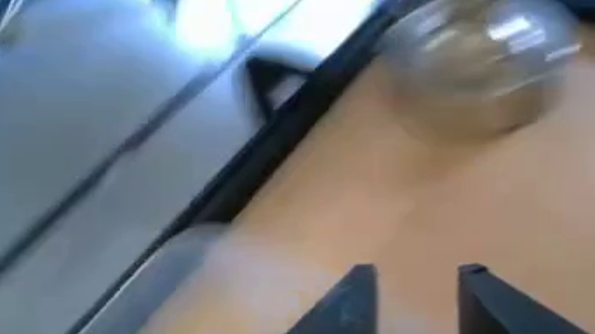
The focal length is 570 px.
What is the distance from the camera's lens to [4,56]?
258.1 cm

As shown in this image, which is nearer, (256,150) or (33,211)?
(256,150)

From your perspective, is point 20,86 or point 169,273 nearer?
point 169,273

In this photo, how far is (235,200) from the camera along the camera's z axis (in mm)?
363

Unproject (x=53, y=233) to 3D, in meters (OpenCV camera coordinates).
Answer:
(-0.690, 0.192, 1.654)

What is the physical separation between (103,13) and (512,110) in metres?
2.61

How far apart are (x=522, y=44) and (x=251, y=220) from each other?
205 millimetres

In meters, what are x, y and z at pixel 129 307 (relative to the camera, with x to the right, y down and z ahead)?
(-0.092, 0.078, 0.317)

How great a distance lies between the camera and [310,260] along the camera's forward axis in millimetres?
321

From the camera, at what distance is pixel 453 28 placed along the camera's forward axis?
0.36m

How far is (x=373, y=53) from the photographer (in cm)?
44.2

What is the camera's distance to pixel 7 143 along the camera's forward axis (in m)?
2.07

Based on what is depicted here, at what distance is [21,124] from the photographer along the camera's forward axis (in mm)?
2145

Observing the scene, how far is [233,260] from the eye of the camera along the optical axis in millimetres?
335

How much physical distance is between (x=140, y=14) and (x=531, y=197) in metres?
2.49

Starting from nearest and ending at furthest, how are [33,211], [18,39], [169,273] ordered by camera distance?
[169,273]
[33,211]
[18,39]

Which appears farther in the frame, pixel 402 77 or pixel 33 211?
pixel 33 211

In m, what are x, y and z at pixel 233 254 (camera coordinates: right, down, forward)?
(-0.037, 0.053, 0.338)

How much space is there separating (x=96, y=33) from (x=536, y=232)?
2.52 meters

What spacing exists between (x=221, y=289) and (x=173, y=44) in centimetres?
210.8

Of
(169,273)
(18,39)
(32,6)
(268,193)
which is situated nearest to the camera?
(169,273)

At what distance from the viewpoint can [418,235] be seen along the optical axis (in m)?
0.31

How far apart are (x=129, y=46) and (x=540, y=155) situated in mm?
2252
